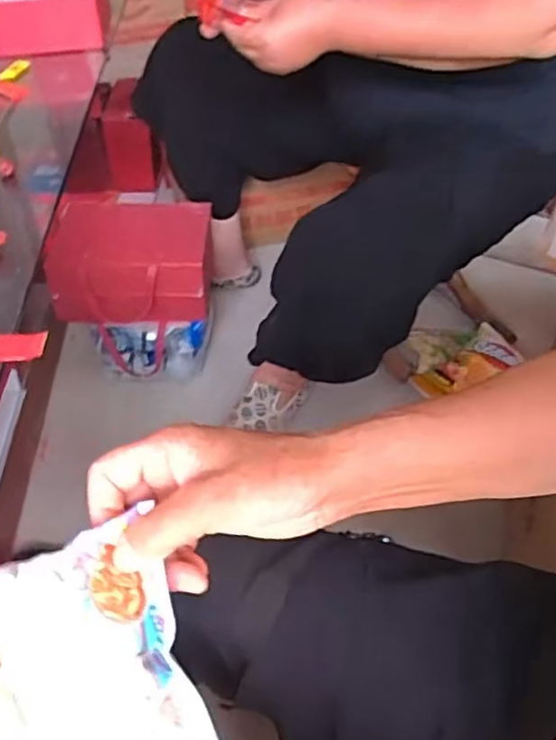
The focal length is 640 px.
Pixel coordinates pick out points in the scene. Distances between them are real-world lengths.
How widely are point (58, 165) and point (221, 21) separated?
1.090 meters

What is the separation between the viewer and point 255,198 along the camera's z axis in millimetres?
1440

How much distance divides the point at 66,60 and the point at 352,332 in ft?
2.549

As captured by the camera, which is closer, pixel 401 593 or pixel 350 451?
pixel 350 451

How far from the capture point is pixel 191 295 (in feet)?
3.513

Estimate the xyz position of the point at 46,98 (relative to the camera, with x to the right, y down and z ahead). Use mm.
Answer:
(-461, -534, 1259)

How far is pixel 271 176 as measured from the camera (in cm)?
125.4

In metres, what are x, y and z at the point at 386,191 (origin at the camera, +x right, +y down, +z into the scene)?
(0.123, -0.209, 0.791)

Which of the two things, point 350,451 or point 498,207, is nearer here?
point 350,451

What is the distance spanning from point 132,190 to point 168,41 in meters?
0.785

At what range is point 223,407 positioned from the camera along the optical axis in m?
1.264

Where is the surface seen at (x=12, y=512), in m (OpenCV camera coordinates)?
(-0.431, 0.231, 0.988)

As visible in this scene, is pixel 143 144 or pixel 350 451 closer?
pixel 350 451

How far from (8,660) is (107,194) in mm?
1624

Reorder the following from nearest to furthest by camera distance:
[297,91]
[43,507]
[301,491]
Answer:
[301,491] < [297,91] < [43,507]

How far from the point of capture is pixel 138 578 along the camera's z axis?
303mm

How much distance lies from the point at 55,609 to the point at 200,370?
3.062 ft

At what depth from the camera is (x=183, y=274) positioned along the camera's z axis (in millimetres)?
1047

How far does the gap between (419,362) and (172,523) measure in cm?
96.7

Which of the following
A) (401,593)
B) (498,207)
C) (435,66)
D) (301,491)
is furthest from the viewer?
(498,207)

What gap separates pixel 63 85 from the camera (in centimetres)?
123.3

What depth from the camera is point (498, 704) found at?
408mm

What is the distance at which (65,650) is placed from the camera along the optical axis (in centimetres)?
27.5
